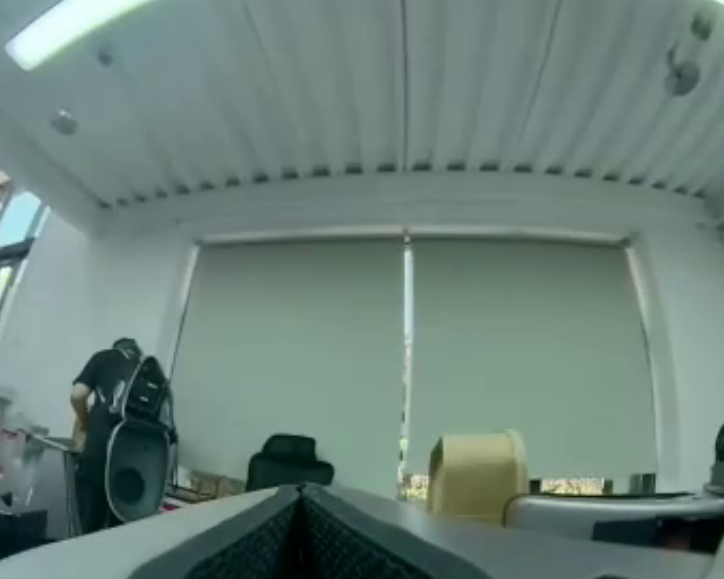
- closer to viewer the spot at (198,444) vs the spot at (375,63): the spot at (375,63)
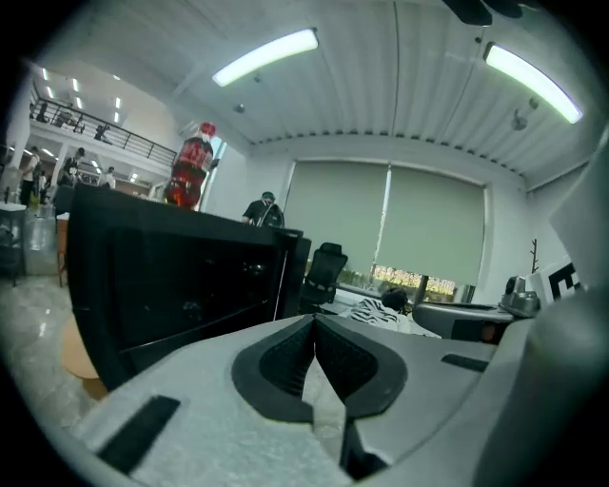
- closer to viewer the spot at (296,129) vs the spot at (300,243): the spot at (300,243)
